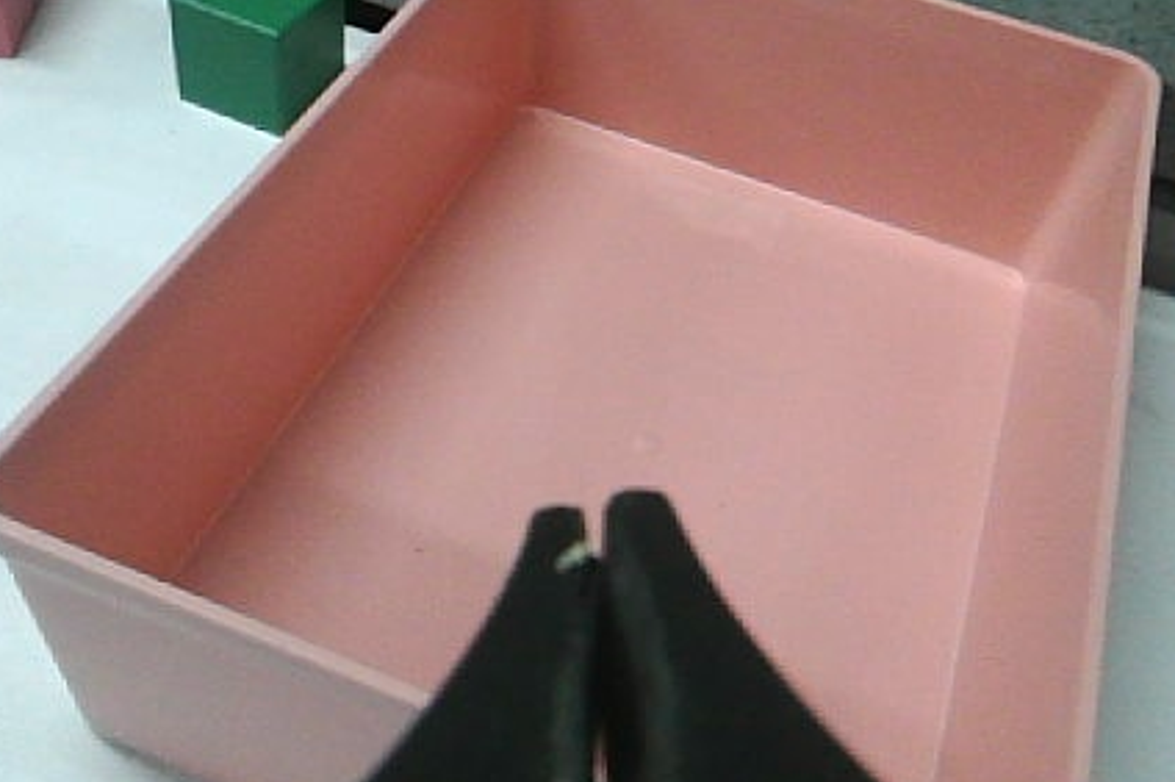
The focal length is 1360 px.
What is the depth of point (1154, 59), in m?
0.485
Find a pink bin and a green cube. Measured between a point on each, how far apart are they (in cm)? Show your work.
Pink bin: pixel (741, 228), depth: about 52.4 cm
Green cube: pixel (259, 15), depth: about 51.2 cm
Difference in the image plane: about 19.9 cm
Depth difference = 52.4 - 51.2 = 1.2 cm
Distance = sqrt(difference in the image plane^2 + depth difference^2) = sqrt(19.9^2 + 1.2^2) = 19.9 cm
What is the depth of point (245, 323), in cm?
38.2
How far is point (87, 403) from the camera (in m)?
0.320
